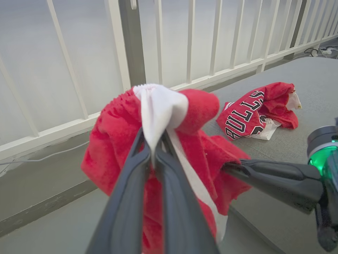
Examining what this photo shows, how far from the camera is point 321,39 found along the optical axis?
1.862 metres

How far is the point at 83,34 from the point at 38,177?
684mm

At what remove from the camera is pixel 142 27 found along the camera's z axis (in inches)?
34.59

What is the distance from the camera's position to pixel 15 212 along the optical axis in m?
0.533

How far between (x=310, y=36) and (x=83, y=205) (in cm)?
234.0

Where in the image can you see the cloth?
(118, 140)

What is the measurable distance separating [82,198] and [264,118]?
713 mm

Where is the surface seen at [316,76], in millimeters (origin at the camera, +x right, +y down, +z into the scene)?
(585, -200, 728)

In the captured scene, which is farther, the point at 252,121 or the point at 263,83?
the point at 263,83

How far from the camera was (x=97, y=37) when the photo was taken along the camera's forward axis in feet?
2.614

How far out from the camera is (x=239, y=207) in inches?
21.06

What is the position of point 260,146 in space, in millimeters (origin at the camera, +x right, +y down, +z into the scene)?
(229, 48, 464)

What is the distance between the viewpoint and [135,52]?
2.954 ft

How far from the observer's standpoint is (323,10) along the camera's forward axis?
1633mm

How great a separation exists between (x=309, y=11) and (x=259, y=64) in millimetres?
797

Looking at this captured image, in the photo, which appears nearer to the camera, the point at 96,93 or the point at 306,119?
the point at 306,119

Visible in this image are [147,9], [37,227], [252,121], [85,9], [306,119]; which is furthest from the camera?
[147,9]

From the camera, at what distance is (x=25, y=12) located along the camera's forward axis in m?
0.579
